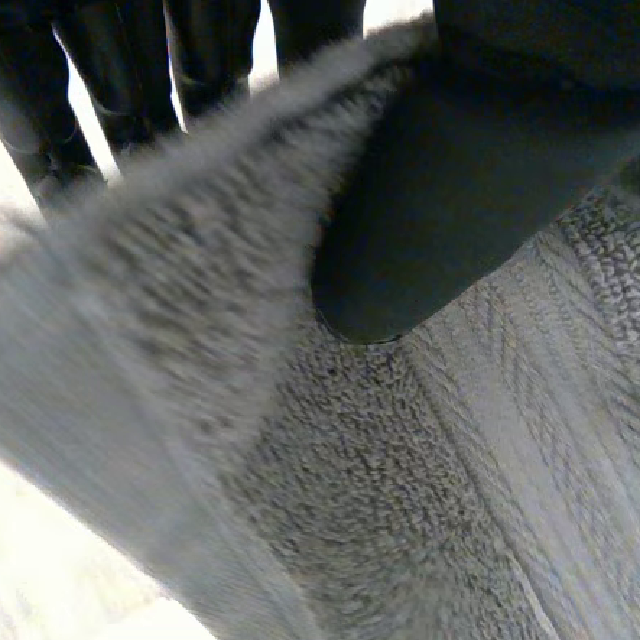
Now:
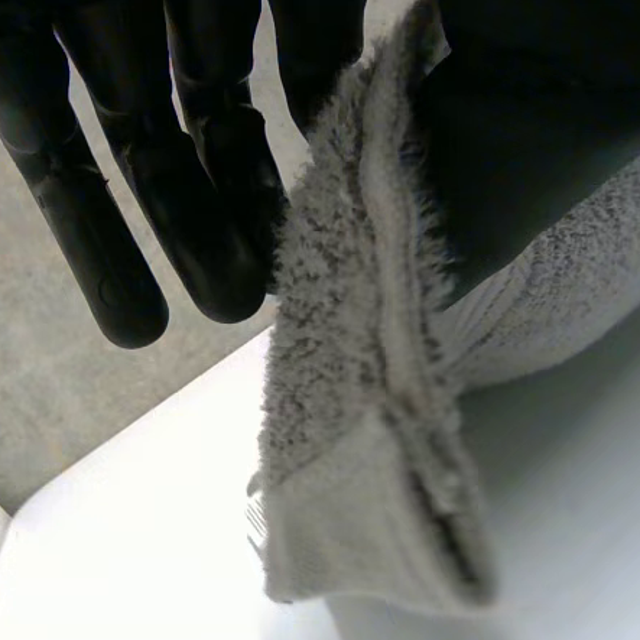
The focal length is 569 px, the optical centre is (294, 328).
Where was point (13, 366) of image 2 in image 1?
[5, 558]
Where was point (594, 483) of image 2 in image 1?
out of view
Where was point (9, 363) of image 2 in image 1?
[2, 555]
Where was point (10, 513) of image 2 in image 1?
out of view
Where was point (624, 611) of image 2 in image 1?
out of view
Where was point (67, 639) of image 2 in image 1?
out of view
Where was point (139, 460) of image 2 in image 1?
out of view
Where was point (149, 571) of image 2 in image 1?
out of view
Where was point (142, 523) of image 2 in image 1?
out of view
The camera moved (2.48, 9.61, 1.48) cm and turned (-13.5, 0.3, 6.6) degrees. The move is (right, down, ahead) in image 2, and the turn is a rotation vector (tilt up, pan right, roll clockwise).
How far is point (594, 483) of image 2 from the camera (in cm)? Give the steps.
Match in image 1: out of view, so can't triangulate
Depth by eye ≈ 27.5 cm
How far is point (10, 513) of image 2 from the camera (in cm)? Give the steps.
Match in image 1: out of view, so can't triangulate
Depth by eye ≈ 69.1 cm
